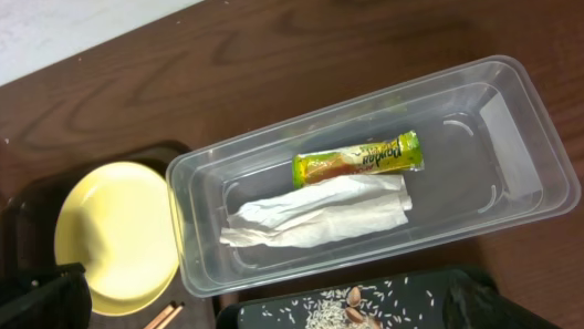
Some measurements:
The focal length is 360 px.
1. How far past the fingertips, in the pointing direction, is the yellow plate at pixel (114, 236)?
31.3 centimeters.
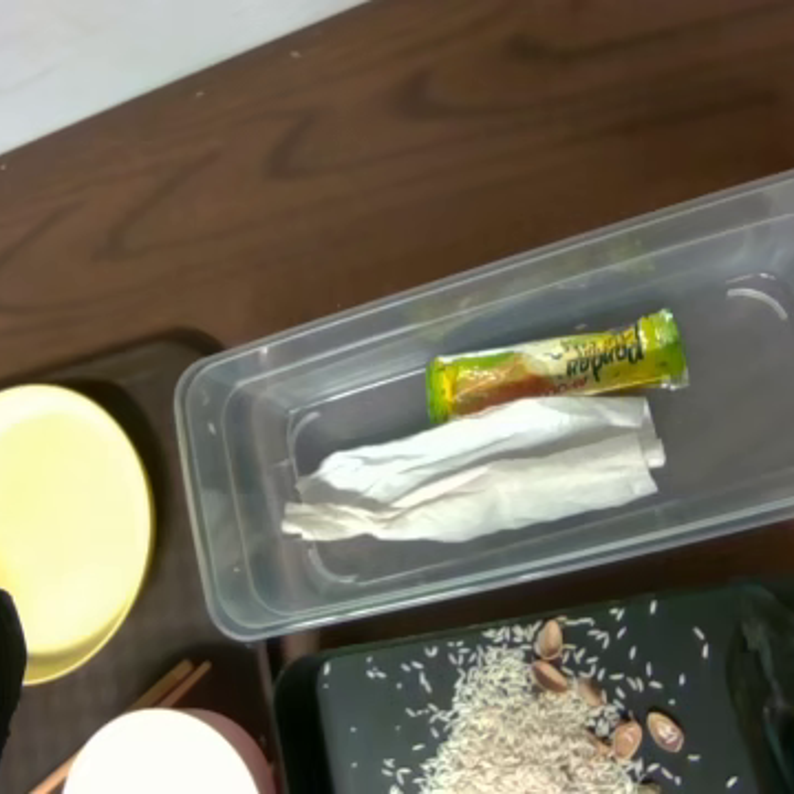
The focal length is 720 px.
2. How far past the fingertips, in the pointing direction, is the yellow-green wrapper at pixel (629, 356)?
26.8 centimeters.
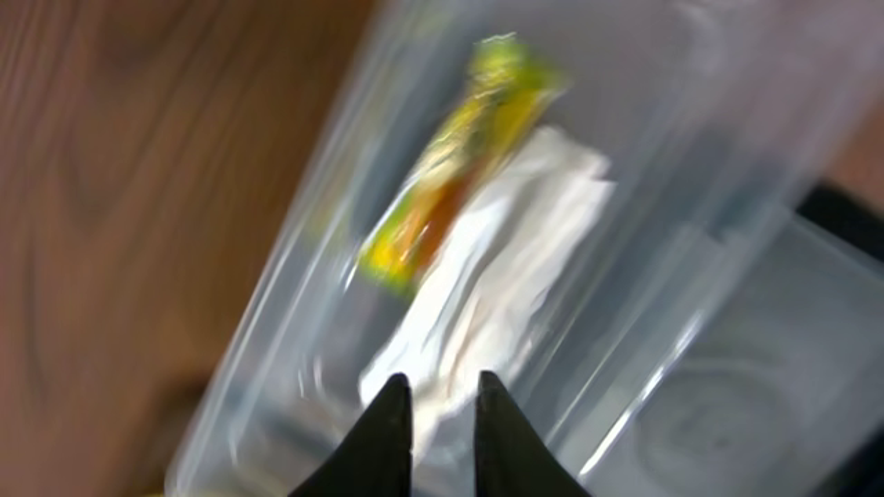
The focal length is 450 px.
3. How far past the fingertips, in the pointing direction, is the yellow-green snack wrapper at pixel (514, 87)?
16.3 centimeters.
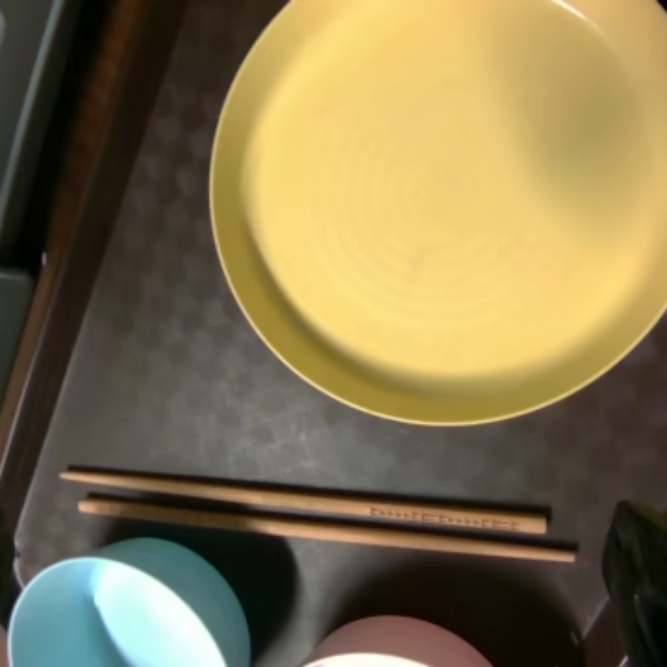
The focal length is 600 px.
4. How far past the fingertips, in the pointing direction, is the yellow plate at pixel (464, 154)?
17.5 centimeters.
